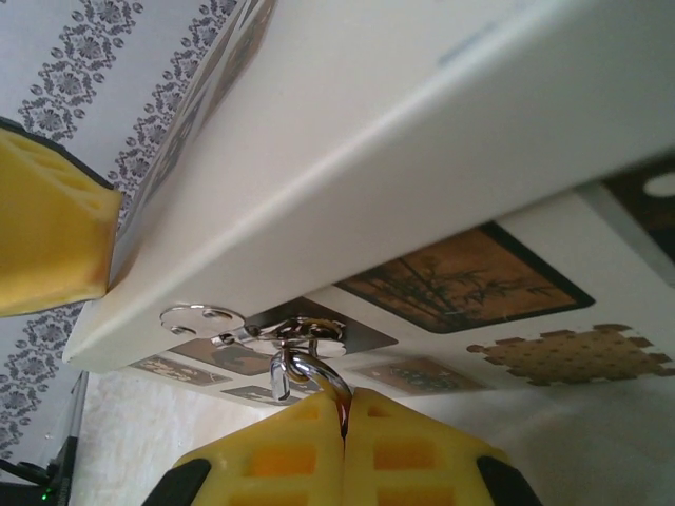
The surface at <259, 399> is farther from the camera than the surface at <404, 336> by 3.1 inches.
The camera is separated from the padlock seen at <307, 371> by 3.5 inches.
Between the surface at <21, 78> and the hasp seen at <302, 333>, the one lying at greater depth is the surface at <21, 78>.
Looking through the camera, the surface at <131, 395> is about 14.8 inches away.
Ranking the surface at <404, 344> and the surface at <495, 464> by depth, the farther comes out as the surface at <404, 344>.
Measured from the camera, the surface at <335, 297> is 2.9 inches away.
